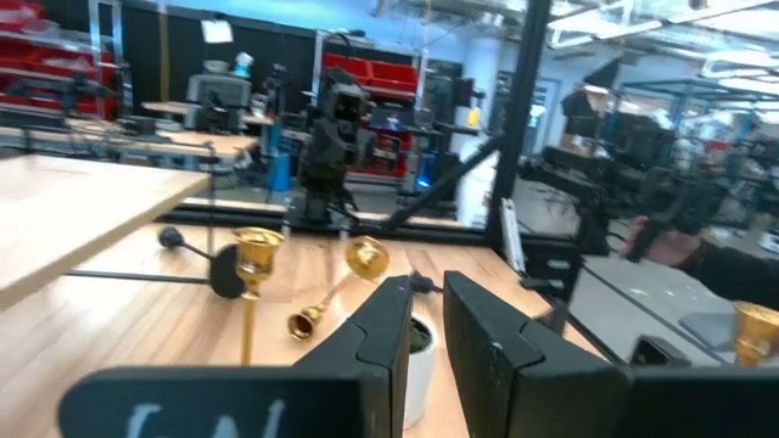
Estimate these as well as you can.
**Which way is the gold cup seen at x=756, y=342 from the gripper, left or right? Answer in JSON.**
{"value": "right"}

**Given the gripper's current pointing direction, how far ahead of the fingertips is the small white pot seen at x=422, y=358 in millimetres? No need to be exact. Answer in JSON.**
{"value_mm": 156}

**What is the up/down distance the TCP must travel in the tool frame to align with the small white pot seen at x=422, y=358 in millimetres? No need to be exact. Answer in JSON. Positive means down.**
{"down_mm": 149}

